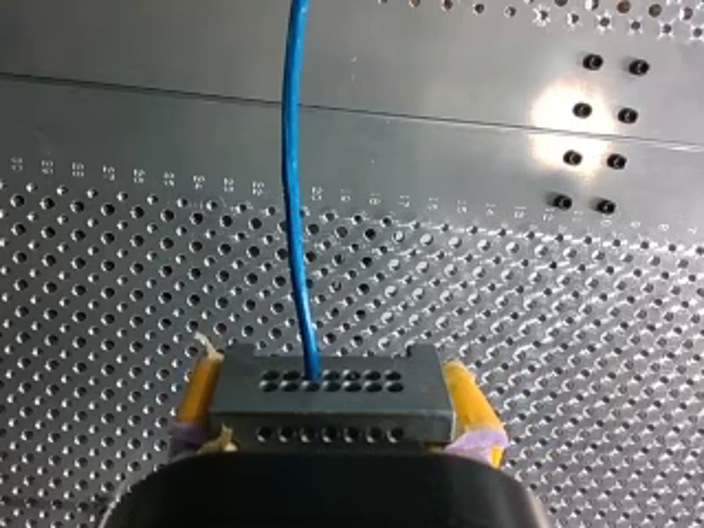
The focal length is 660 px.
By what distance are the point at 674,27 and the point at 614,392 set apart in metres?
0.26

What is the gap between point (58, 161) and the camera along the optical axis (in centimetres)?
43.7

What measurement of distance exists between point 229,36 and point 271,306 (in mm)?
184

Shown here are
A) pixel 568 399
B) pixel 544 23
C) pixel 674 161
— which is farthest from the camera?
pixel 568 399

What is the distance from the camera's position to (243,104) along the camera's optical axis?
17.05 inches

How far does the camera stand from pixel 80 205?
17.75 inches

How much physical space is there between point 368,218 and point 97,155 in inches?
7.34

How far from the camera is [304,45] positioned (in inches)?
16.68

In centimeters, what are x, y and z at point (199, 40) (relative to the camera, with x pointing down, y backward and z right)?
(-14.1, -42.0, -9.7)

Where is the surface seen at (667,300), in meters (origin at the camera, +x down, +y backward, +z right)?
(0.026, -0.488, 0.227)

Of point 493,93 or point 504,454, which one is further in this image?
point 504,454

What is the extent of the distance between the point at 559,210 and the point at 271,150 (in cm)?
20.1

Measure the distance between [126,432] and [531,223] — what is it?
337mm

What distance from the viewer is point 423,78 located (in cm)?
43.4

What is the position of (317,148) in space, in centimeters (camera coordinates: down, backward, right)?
(-7.7, -44.3, -2.3)

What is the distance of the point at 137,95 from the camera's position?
1.404 ft

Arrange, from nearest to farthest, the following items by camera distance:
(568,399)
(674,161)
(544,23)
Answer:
1. (544,23)
2. (674,161)
3. (568,399)

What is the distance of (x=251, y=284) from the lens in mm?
469

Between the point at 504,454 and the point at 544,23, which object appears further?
the point at 504,454

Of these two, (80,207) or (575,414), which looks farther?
(575,414)

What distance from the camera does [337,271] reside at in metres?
0.47

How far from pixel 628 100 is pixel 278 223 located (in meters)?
0.24

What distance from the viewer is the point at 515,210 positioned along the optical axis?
46.3 cm
